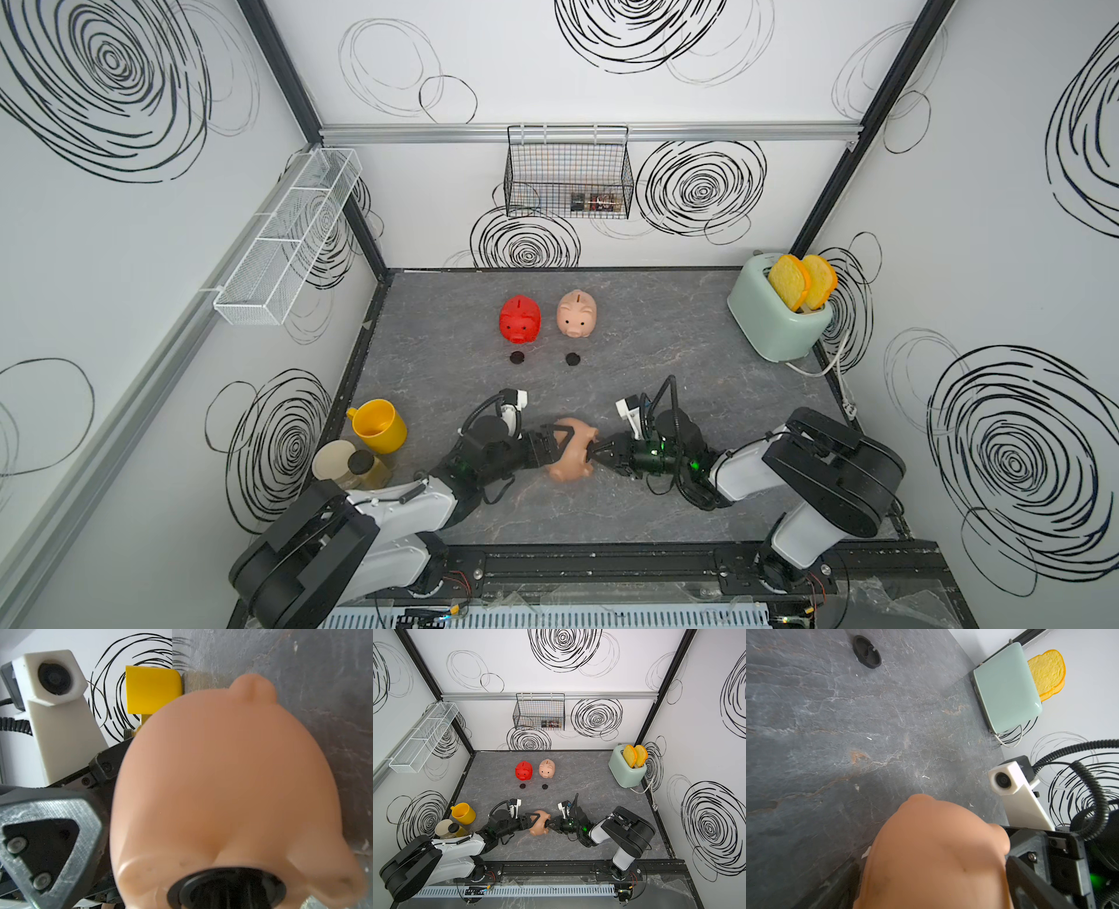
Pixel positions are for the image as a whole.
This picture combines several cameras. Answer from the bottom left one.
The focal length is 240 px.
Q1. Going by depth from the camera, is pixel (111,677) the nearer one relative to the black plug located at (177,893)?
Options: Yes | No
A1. No

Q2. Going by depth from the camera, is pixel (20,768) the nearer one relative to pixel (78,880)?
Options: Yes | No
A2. No

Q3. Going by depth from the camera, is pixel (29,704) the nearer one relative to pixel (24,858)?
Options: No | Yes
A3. No

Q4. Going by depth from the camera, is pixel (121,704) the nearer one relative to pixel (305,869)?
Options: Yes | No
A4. No

